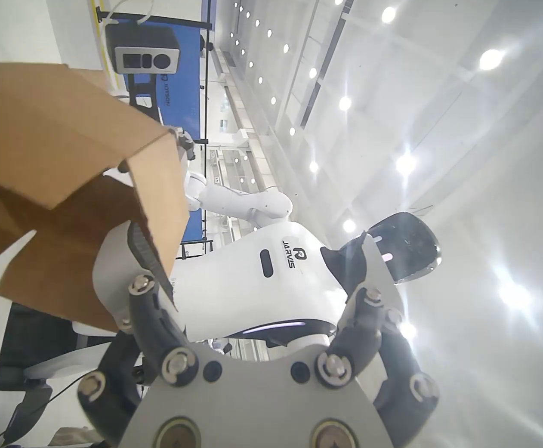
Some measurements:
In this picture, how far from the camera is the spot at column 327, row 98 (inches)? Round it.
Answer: 201 inches.
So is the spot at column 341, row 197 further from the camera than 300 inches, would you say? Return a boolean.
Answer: False
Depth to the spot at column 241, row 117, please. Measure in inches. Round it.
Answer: 269 inches.
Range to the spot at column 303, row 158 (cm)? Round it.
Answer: 598 centimetres.
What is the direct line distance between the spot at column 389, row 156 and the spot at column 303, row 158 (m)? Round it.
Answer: 2.26 metres.
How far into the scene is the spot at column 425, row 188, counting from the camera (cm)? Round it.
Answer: 411 centimetres.
